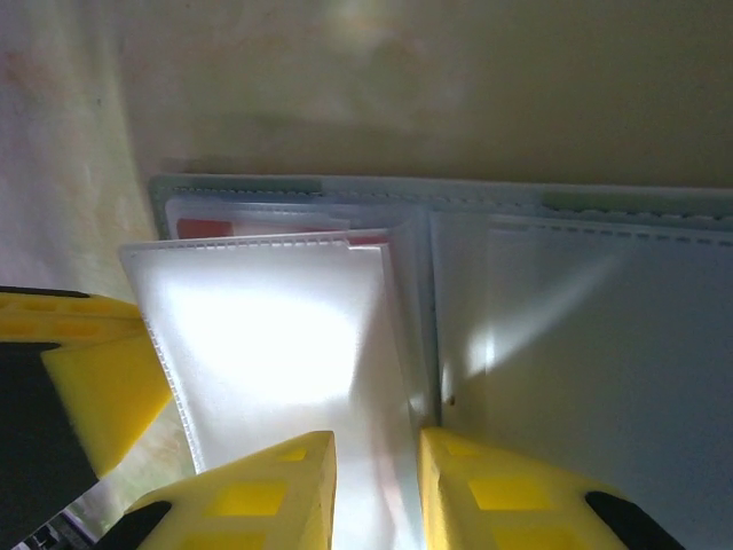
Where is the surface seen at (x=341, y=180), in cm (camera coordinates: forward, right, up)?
(8.9, -0.6, 1.9)

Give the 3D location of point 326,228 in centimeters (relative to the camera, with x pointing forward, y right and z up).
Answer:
(9.3, -0.9, 1.0)

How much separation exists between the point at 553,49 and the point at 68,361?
0.370ft

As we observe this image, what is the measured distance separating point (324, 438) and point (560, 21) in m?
0.078

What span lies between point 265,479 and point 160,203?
9.1 cm

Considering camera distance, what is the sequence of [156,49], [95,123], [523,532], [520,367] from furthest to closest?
[95,123], [156,49], [520,367], [523,532]

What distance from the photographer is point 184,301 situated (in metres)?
0.104

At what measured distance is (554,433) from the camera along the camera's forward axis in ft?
0.268

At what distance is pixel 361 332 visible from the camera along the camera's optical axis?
92 mm

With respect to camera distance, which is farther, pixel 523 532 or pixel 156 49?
pixel 156 49

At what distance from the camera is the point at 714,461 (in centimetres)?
6.7

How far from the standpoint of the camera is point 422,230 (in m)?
0.081

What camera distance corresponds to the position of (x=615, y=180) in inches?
2.49

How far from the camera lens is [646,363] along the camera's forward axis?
6.8 centimetres

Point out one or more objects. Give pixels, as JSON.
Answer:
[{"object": "glare-whitened clear sleeve", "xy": [263, 332]}]

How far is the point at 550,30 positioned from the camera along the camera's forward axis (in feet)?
0.201

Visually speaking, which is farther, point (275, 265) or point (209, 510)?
point (275, 265)

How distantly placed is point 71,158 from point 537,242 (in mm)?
155
